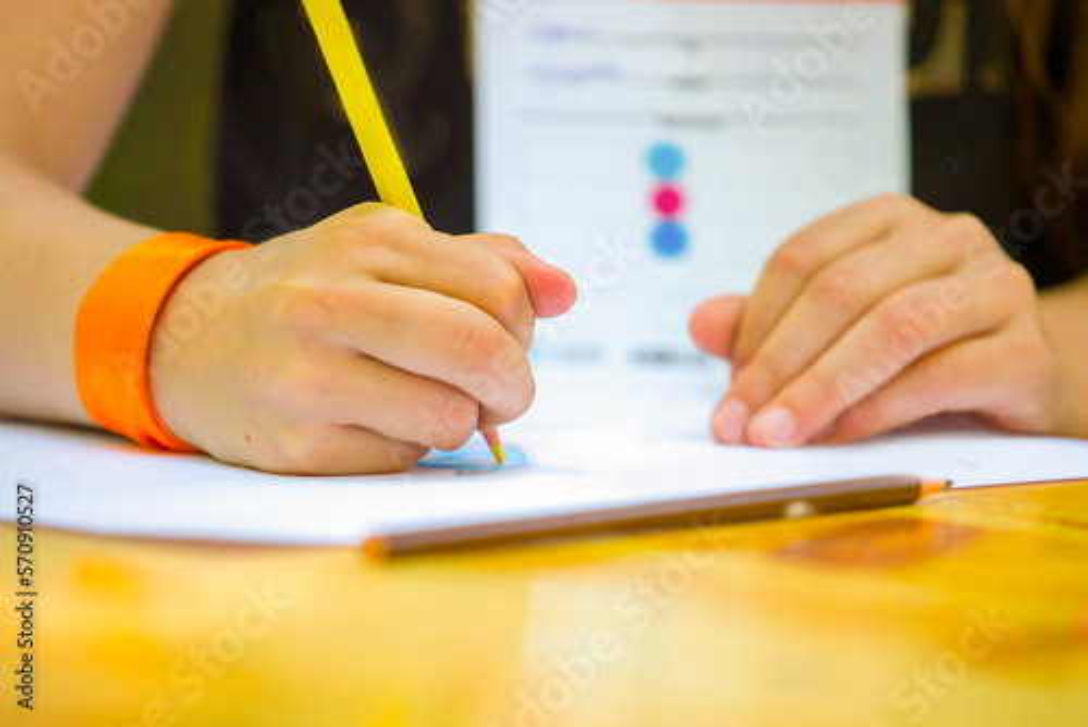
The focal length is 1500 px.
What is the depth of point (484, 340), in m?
0.361
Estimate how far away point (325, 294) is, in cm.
36.7
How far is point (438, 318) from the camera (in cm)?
36.1
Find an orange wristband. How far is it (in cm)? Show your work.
Position in the image: (131, 331)
Edge pixels: (107, 427), (159, 236)
Span in pixels = sqrt((159 - 107)**2 + (427 - 236)**2) = 198 px
True span ~ 5.3 cm
Depth = focal length * true span / span in pixels = 1500 * 5.3 / 198 = 40.2 cm
